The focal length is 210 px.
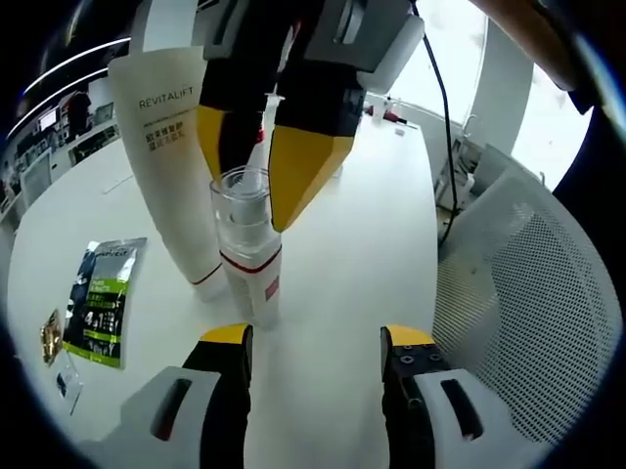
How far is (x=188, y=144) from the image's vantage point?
8.6 centimetres

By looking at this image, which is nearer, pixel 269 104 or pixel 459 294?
pixel 459 294

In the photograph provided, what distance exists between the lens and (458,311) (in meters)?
0.172

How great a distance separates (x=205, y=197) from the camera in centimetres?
11.4

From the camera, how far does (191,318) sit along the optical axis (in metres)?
0.144

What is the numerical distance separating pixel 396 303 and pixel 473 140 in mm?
2391

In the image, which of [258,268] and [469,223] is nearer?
[258,268]

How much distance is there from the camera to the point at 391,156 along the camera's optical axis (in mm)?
521

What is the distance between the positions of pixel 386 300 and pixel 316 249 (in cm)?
9.2

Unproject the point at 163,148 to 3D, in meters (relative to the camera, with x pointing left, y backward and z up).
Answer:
(0.074, -0.073, 0.042)

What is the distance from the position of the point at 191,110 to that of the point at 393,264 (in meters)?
0.234

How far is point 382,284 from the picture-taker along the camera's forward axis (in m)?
0.202

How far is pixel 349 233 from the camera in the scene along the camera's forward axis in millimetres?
254

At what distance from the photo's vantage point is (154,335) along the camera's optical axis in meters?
0.120

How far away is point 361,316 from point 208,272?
13.4 centimetres

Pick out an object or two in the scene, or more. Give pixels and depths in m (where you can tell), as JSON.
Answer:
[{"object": "small clear-capped spray bottle", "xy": [247, 256]}, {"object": "round white table", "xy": [362, 225], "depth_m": 0.269}, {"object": "tall white tube", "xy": [176, 166], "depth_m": 0.085}, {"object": "small gold wrapper", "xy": [51, 336]}]

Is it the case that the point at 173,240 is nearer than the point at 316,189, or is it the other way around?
the point at 316,189

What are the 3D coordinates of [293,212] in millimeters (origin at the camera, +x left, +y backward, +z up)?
(8, -74, 8)
